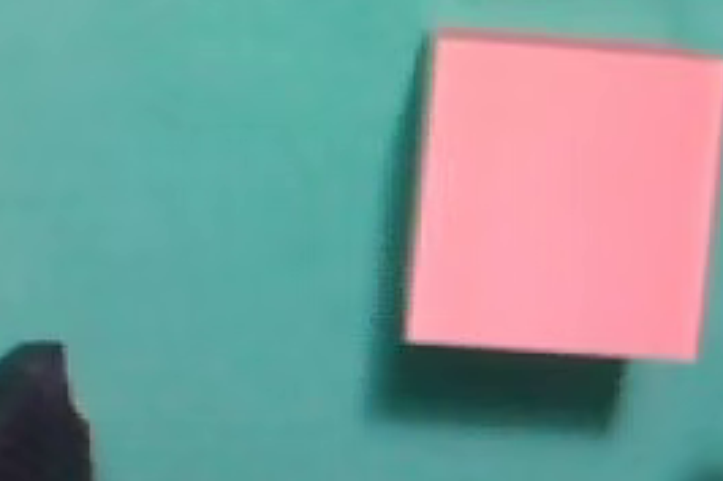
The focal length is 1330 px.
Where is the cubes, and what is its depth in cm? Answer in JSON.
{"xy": [563, 194], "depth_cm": 13.7}
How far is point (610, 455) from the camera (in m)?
0.168
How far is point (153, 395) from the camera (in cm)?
16.5
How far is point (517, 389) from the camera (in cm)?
16.7
